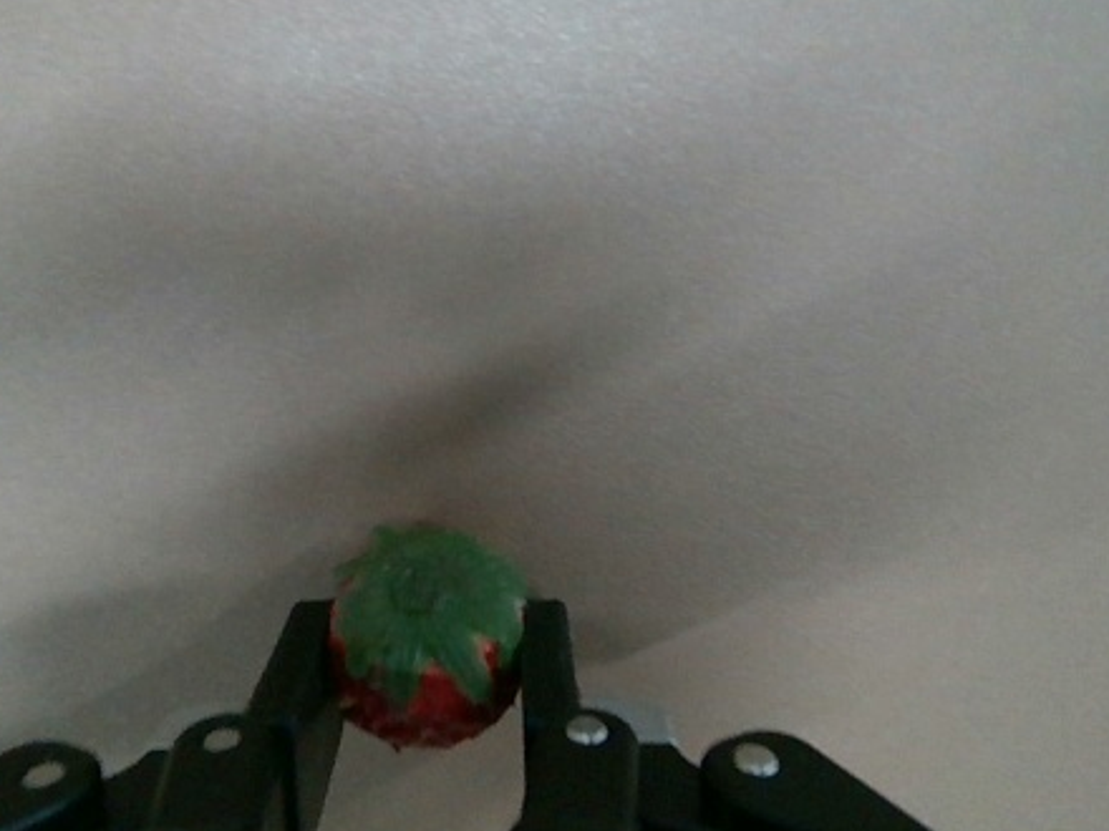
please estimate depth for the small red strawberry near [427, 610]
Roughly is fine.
14 cm
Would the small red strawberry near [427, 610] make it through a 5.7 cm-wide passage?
yes
